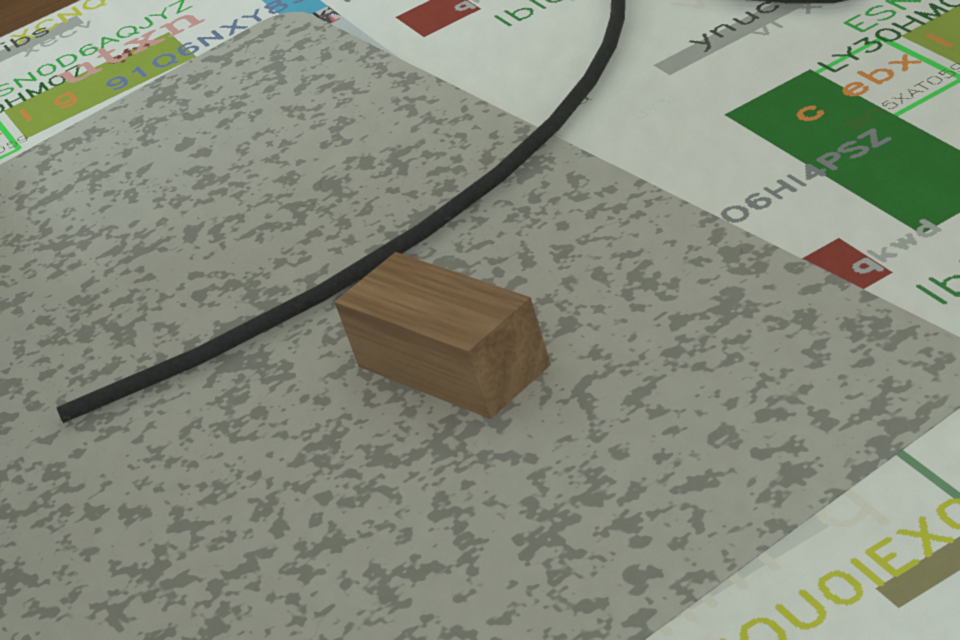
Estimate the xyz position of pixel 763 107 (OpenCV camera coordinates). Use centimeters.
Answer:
(8.8, -6.6, 62.2)

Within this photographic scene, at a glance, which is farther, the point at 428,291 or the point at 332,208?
the point at 332,208

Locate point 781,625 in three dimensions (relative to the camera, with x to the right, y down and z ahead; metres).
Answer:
(0.067, 0.068, 0.446)

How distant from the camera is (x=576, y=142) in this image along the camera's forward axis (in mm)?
634

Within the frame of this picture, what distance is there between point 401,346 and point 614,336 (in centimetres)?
5.8

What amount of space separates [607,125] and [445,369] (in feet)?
0.45

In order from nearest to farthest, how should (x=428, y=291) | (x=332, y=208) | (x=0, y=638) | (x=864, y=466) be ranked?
(x=864, y=466) < (x=0, y=638) < (x=428, y=291) < (x=332, y=208)

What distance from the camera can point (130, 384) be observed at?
0.58 meters

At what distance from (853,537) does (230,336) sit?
0.679ft

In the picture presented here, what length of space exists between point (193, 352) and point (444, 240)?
8.3cm

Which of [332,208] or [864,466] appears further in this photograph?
[332,208]

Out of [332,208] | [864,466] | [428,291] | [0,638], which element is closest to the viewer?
[864,466]

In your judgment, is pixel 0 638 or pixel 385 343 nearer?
pixel 0 638

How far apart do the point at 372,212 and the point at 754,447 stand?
0.18 meters

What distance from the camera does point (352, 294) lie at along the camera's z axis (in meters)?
0.55

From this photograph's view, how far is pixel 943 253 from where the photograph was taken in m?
0.54

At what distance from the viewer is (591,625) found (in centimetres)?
46.1

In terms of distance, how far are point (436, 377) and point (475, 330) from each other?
0.02m

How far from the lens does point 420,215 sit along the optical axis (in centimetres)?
62.2

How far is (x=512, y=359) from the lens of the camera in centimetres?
53.2

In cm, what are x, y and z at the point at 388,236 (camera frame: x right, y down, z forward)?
(-2.8, -2.6, 61.7)

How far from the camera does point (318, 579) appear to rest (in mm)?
498

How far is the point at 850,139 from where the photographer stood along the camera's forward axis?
595mm
